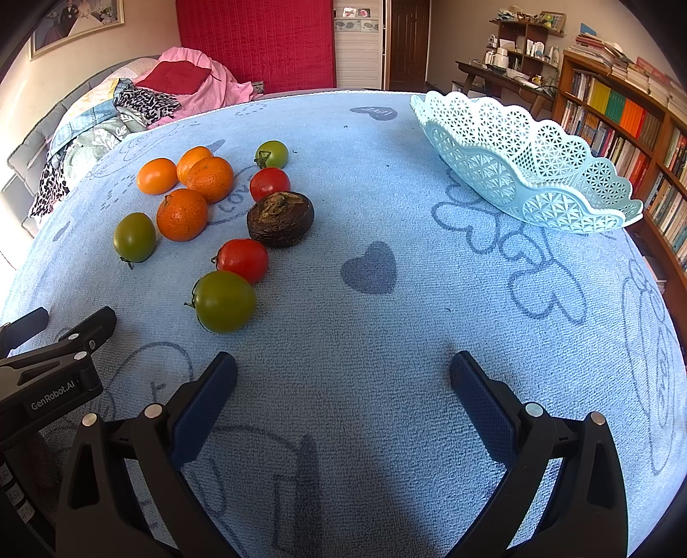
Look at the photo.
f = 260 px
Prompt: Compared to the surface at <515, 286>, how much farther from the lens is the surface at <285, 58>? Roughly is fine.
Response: Roughly 73 in

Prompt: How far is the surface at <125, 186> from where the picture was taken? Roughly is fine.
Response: Roughly 9 in

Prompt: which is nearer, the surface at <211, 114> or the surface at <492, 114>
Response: The surface at <492, 114>

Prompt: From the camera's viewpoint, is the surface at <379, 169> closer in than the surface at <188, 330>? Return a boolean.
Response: False

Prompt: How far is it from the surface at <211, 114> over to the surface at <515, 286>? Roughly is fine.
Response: Roughly 20 in

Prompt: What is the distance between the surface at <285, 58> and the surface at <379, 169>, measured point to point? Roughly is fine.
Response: Roughly 115 in

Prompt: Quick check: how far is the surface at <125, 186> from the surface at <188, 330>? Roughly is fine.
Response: Roughly 10 in

